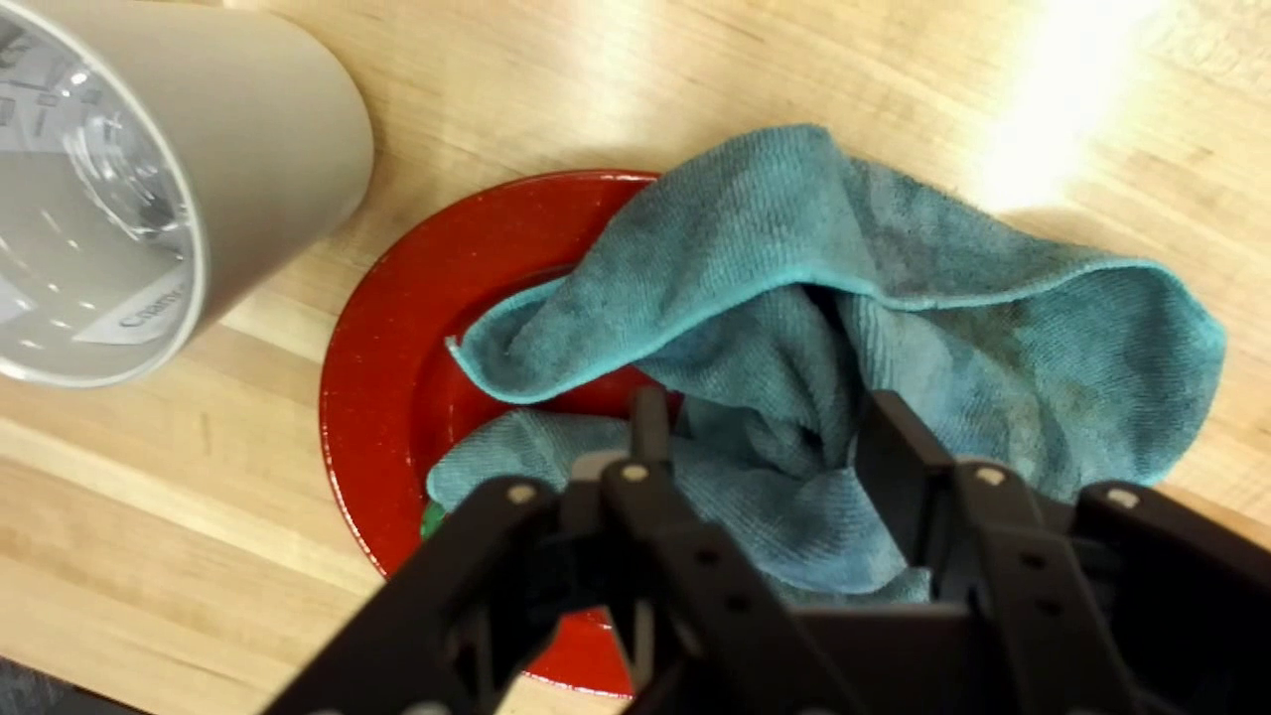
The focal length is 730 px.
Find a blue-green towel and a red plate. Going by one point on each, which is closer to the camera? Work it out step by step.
Blue-green towel: at (734, 228), depth ≈ 20.3 cm
Red plate: at (373, 347), depth ≈ 29.5 cm
Comparison: 20.3 < 29.5
Answer: blue-green towel
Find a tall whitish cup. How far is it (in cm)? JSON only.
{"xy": [288, 129], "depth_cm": 21.3}
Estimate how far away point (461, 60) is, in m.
0.26
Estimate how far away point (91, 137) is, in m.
0.23
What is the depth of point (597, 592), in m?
0.12
